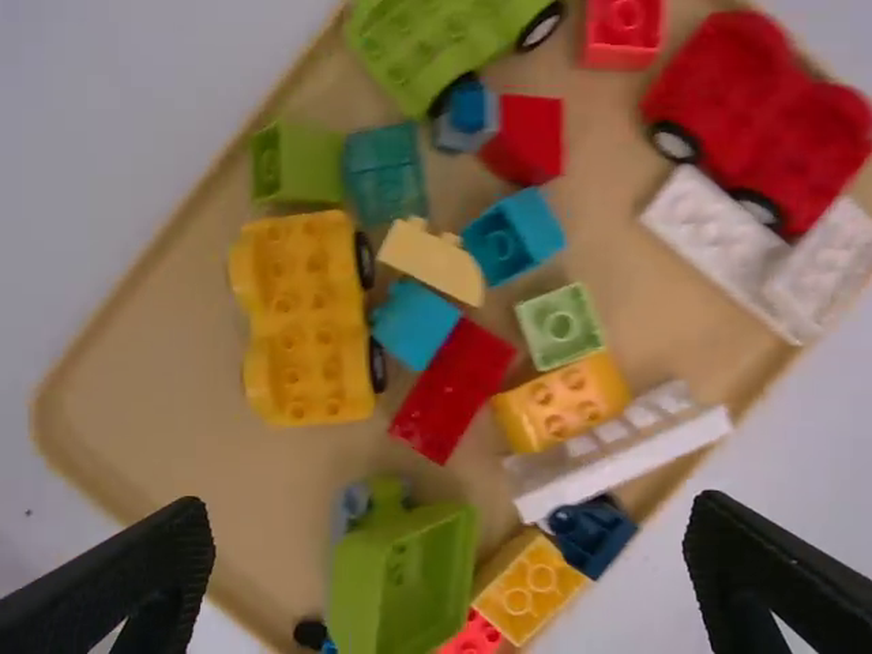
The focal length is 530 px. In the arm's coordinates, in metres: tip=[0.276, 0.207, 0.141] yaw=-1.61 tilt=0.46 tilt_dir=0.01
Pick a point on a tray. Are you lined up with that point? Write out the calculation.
Tray: pixel (170, 442)
Spot straight below the gripper: (458, 408)
Offset right in the image ≈ -0.147 m
Offset up in the image ≈ -0.020 m
Image right, in the arm's axes = (cos(yaw), sin(yaw)) = (cos(-1.61), sin(-1.61)) = (-0.039, -0.999)
Image up, in the arm's axes = (-sin(yaw), cos(yaw)) = (0.999, -0.039)
Move = offset right * image right + offset up * image up = -0.147 * (-0.039, -0.999) + (-0.020) * (0.999, -0.039) = (-0.014, 0.148) m
Goal = tip + move = (0.276, 0.207) + (-0.014, 0.148) = (0.262, 0.355) m
Length of the move = sqrt((-0.014)^2 + 0.148^2) = 0.149 m
Lined up (within 0.02 m)? 0.149 >= 0.02, so no
